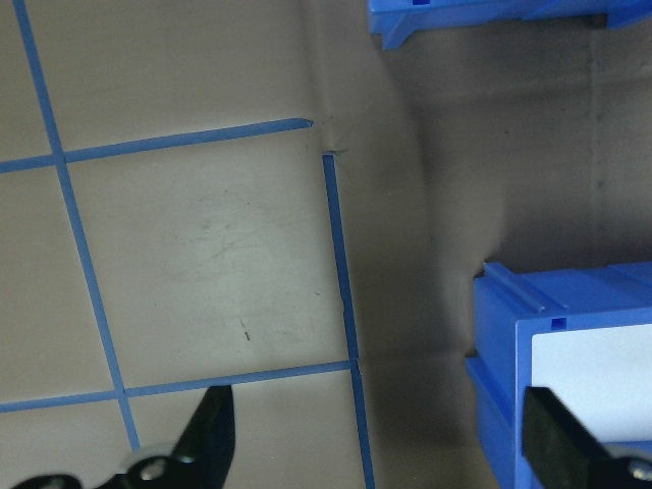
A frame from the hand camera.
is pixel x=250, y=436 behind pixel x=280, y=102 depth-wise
Yep.

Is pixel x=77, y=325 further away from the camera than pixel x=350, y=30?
Yep.

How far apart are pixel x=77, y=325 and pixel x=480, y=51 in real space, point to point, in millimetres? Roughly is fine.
452 mm.

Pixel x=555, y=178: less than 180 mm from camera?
Nope.

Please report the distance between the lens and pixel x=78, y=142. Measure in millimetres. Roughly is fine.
421 mm.

